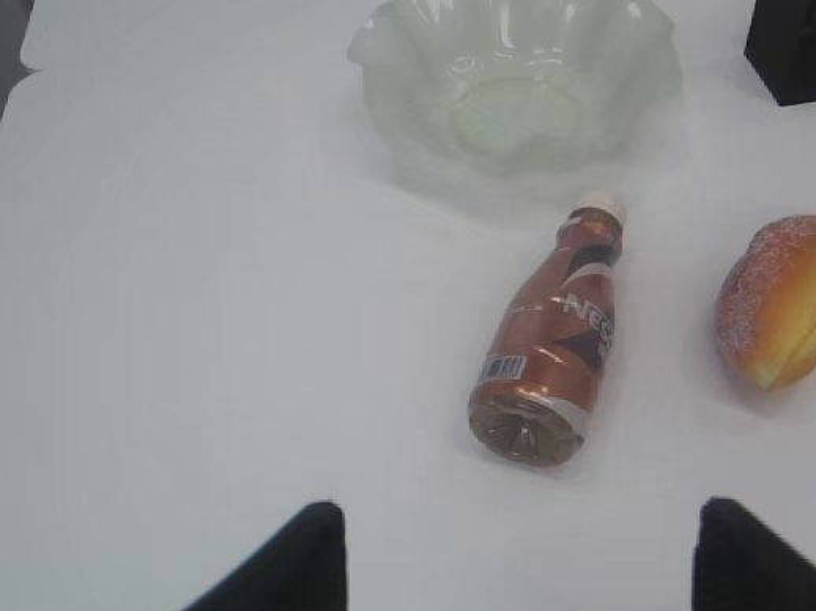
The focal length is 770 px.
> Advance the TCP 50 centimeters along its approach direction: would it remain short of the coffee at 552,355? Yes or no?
No.
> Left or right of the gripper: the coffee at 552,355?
Relative to my fingers, the coffee at 552,355 is on my right.
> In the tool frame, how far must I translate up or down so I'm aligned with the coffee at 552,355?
In the gripper frame, the vertical correction needed to align with the coffee at 552,355 is 5.4 centimeters down.
